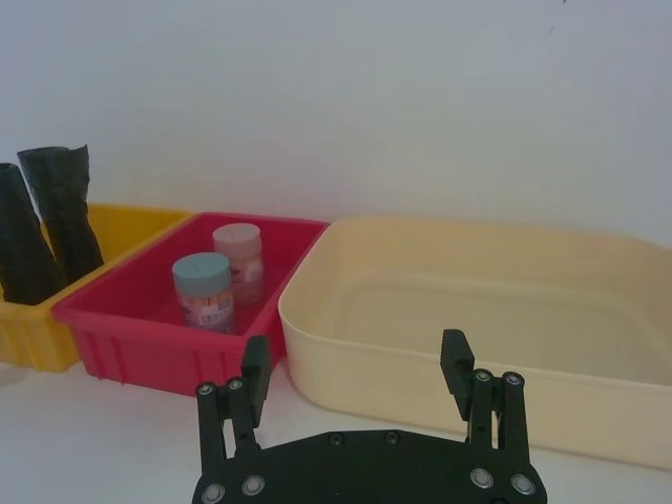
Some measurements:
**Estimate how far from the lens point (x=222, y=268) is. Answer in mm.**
approx. 360 mm

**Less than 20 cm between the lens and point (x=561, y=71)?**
no

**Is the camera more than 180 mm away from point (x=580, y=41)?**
yes

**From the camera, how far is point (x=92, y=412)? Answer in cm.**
approx. 33 cm

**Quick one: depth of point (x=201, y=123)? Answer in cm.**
approx. 54 cm

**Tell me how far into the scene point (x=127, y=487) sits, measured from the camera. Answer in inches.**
approx. 11 in

